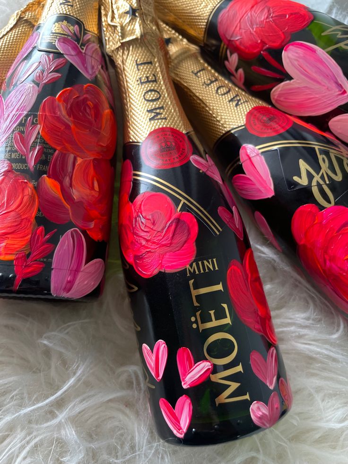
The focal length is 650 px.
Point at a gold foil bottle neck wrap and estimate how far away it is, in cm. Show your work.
Position in the image: (206, 91)
Edge pixels: (160, 23), (234, 129)
Apparent size = sqrt((234 - 160)^2 + (129 - 23)^2) = 129 px
Actual size ≈ 6.2 cm
Depth = focal length * actual size / apparent size = 650 * 6.2 / 129 = 31.2 cm
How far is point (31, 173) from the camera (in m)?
0.27
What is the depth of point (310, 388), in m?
0.28
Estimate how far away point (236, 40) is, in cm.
31.6
